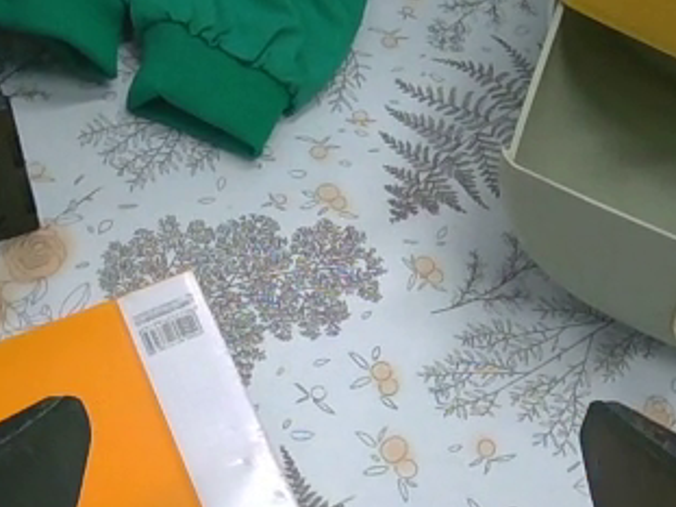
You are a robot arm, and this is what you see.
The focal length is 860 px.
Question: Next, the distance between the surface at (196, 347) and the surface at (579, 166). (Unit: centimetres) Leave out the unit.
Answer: 21.0

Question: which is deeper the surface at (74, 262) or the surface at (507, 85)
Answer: surface at (507, 85)

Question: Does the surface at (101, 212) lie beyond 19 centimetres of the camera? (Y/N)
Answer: Y

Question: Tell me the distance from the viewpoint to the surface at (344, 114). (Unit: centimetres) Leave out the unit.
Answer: 45.2

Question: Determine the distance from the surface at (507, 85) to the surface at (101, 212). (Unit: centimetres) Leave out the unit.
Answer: 23.3

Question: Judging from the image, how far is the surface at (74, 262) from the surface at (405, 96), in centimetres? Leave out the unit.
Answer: 19.5

